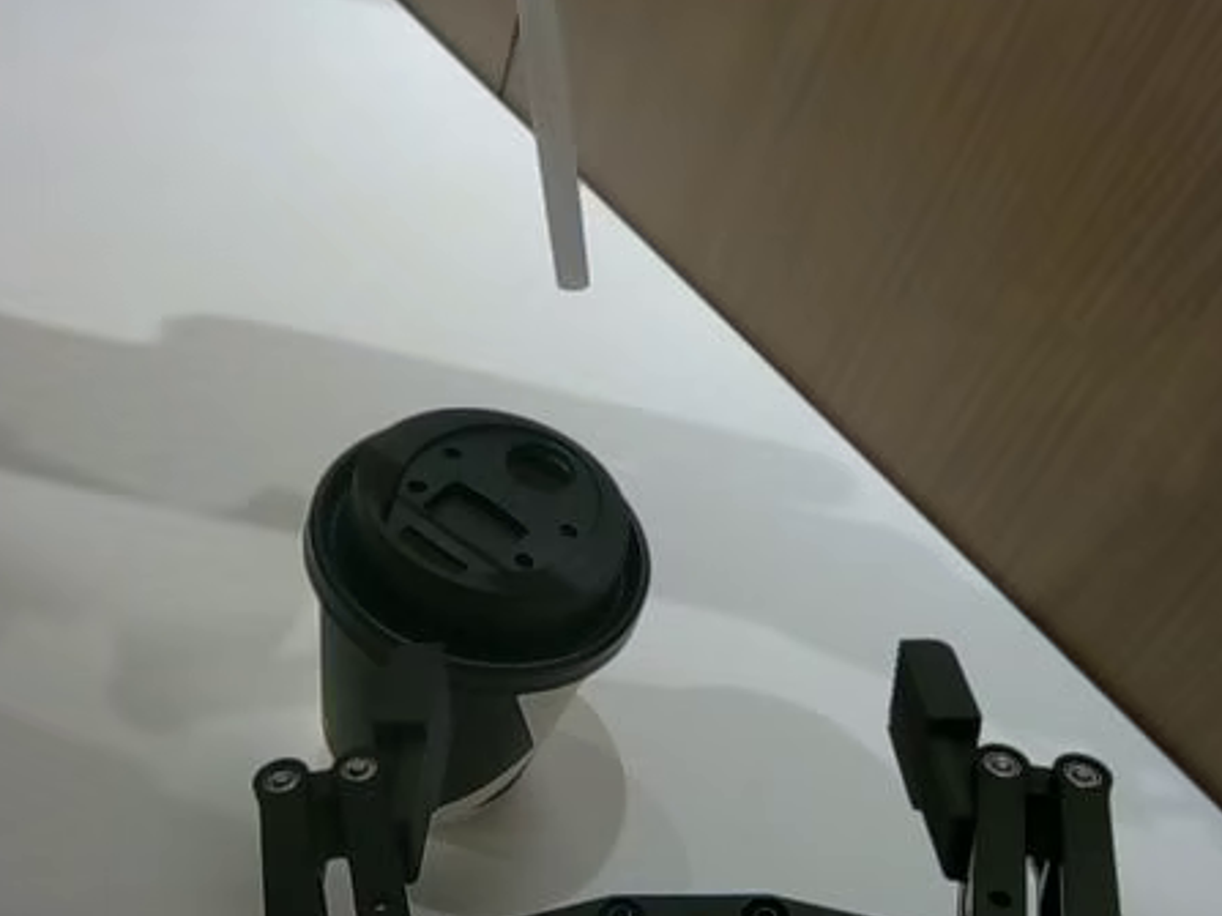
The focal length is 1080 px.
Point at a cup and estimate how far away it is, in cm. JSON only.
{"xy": [468, 534], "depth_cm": 25.4}
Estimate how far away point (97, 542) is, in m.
0.350
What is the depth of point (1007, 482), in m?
0.461
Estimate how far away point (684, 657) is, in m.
0.392
